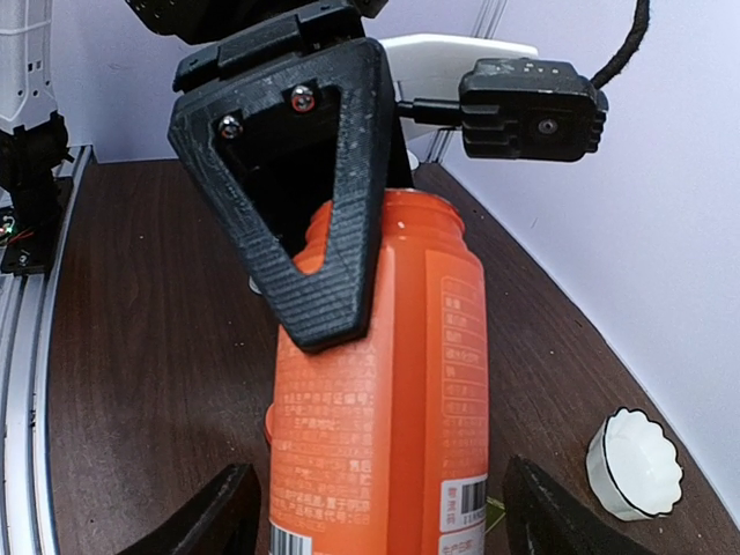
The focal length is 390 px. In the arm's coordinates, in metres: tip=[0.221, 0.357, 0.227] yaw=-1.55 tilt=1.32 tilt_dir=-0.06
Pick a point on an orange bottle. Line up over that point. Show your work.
Orange bottle: pixel (378, 419)
Going straight down, the gripper lands at: (382, 484)
Error right in the picture ~ -0.011 m
Error up in the picture ~ 0.000 m
Picture right, in the arm's axes = (cos(yaw), sin(yaw)) = (cos(-1.55), sin(-1.55)) = (0.021, -1.000)
Picture up, in the arm's axes = (-sin(yaw), cos(yaw)) = (1.000, 0.021)
Move = error right * picture right + error up * picture up = -0.011 * (0.021, -1.000) + 0.000 * (1.000, 0.021) = (0.000, 0.011) m
Target = tip + move = (0.221, 0.357) + (0.000, 0.011) = (0.221, 0.368) m
Length of the move = sqrt(0.000**2 + 0.011**2) = 0.011 m
Lined up to begin with (within 0.02 m)? 0.011 < 0.02, so yes
